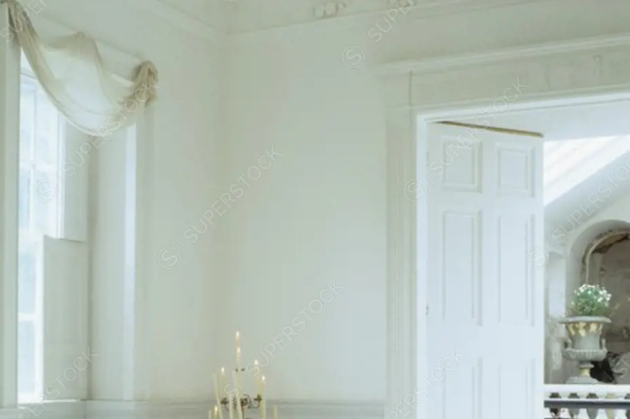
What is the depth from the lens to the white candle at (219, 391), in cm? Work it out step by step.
Edge pixels: (221, 367), (221, 418)
Real span across the line of sight: about 33.3 cm
Apparent span = 418 - 367 = 51 px
Focal length: about 1050 px
Depth = focal length * real span / apparent span = 1050 * 33.3 / 51 = 685.6 cm
